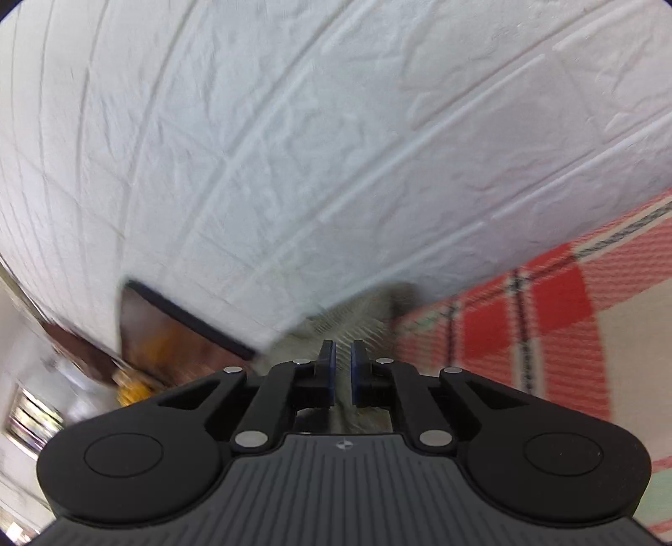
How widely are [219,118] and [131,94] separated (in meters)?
0.081

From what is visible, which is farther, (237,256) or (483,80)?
(237,256)

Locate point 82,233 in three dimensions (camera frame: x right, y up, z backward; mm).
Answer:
(-361, 51, -322)

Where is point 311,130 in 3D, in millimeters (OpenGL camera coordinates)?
(-19, 83, -173)

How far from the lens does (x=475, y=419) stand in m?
0.063

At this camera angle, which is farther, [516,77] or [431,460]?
[516,77]

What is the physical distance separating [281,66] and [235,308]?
293 mm

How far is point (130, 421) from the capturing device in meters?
0.052

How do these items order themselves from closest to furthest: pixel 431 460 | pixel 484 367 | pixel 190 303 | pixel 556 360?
pixel 431 460 → pixel 556 360 → pixel 484 367 → pixel 190 303

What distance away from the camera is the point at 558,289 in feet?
0.450

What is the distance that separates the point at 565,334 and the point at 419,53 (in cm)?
15.4

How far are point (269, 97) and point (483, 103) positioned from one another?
4.69 inches

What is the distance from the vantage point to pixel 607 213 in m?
0.158

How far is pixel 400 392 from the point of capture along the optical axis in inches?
2.98

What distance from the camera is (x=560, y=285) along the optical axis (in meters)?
0.137

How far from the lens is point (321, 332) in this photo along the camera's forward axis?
303 millimetres

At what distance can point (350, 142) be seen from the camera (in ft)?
0.573

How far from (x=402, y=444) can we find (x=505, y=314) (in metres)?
0.129

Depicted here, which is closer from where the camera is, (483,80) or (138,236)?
(483,80)

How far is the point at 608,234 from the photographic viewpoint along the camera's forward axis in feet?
0.405

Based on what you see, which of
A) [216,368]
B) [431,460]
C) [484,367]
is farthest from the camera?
[216,368]

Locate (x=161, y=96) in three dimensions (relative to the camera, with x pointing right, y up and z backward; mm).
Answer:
(-123, 119, -163)

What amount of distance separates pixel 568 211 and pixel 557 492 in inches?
7.63
